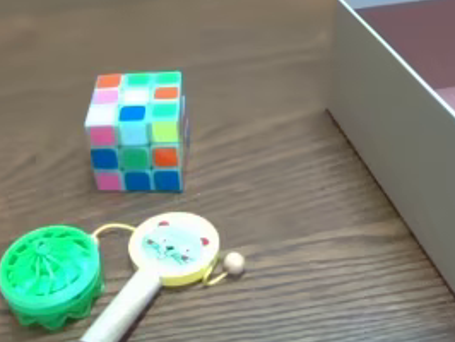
Find the green round toy and give the pixel.
=> (50, 276)
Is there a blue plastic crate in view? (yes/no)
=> no
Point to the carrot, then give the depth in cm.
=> I can't answer that: there isn't a carrot in the photo.
What is the depth value of the stick? Round it. Reply in plain English.
=> It's about 30 cm away.
Find the colourful puzzle cube. Give the pixel, then the depth in cm.
=> (137, 129), 33 cm
